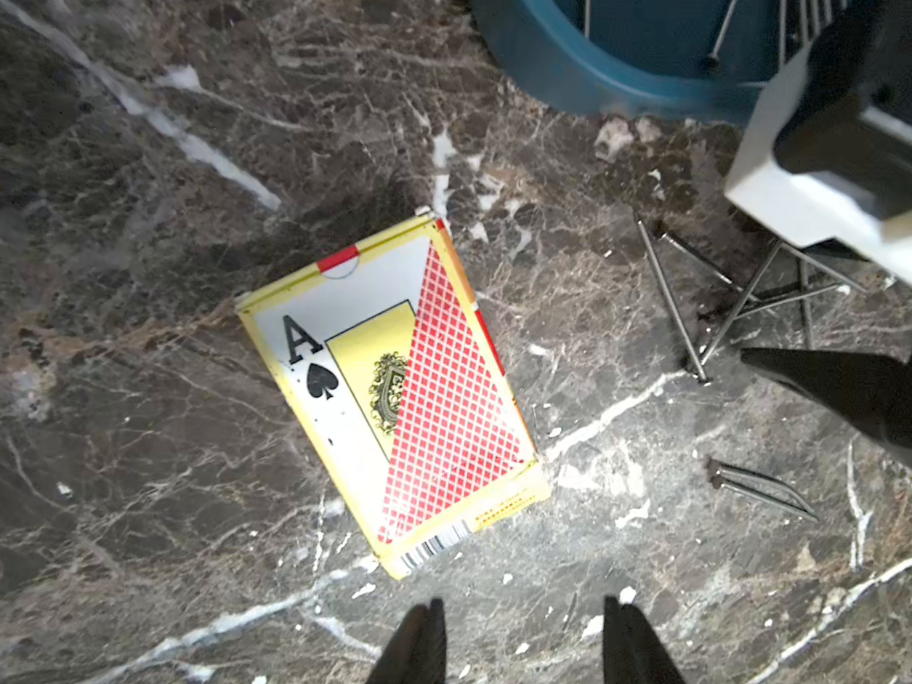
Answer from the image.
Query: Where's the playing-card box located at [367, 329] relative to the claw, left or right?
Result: Left.
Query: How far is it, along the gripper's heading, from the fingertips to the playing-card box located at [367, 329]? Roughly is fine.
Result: 8 cm.
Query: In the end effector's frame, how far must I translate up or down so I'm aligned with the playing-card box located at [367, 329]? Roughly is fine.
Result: 2 cm up.
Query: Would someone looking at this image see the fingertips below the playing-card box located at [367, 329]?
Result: Yes.
